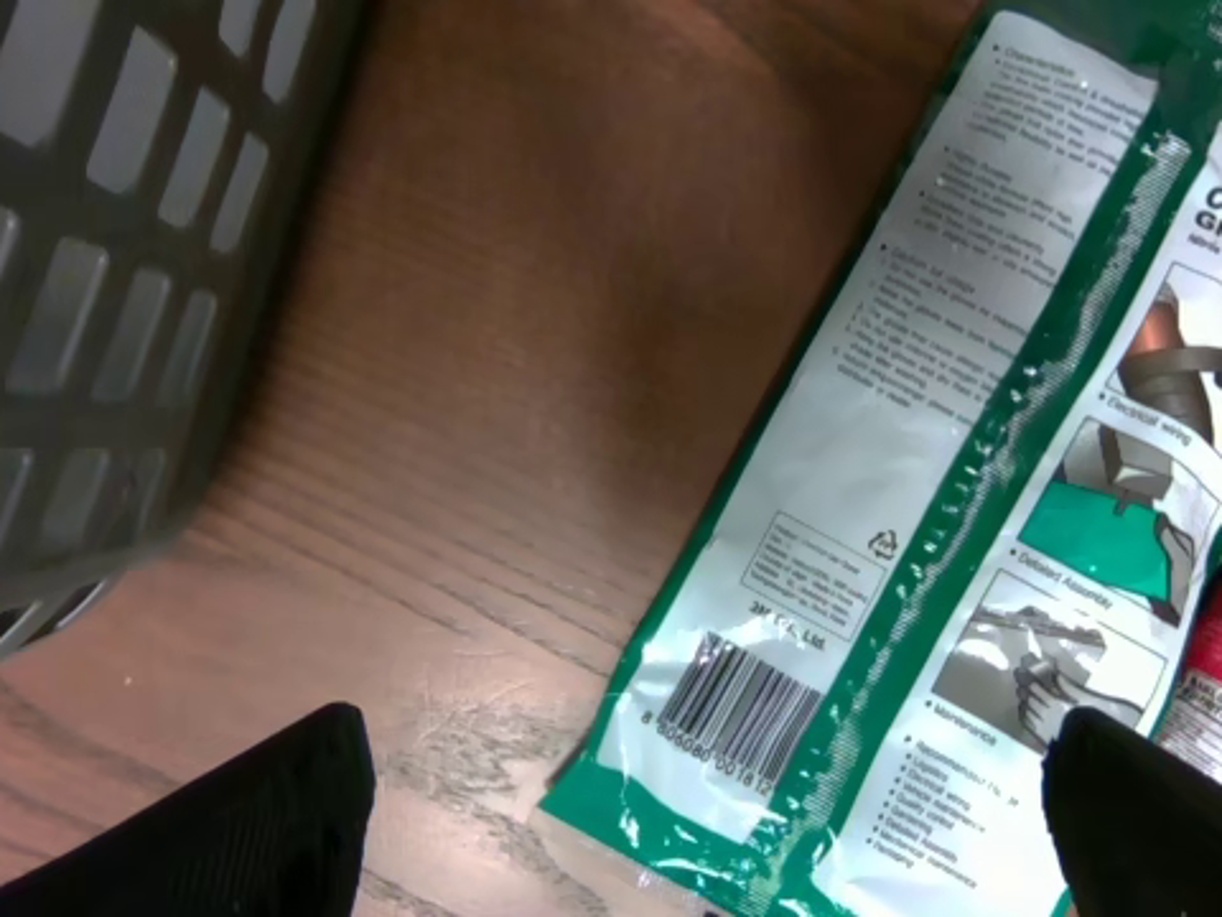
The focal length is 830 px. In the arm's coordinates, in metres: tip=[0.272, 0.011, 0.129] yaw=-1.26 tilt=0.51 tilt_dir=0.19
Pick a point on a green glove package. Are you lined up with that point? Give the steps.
Green glove package: pixel (1169, 179)
Where the gripper would land: (660, 613)
Gap right in the picture ≈ 0.136 m
Gap up in the picture ≈ 0.118 m
Picture right, in the arm's axes = (cos(yaw), sin(yaw)) = (cos(-1.26), sin(-1.26)) = (0.306, -0.952)
Picture up, in the arm's axes = (-sin(yaw), cos(yaw)) = (0.952, 0.306)
Move = gap right × picture right + gap up × picture up = 0.136 × (0.306, -0.952) + 0.118 × (0.952, 0.306) = (0.154, -0.093) m
New position = tip + move = (0.272, 0.011) + (0.154, -0.093) = (0.426, -0.082) m
Distance to move = √(0.154² + (-0.093)²) = 0.180 m
Lined up (within 0.02 m)? 0.180 ≥ 0.02, so no
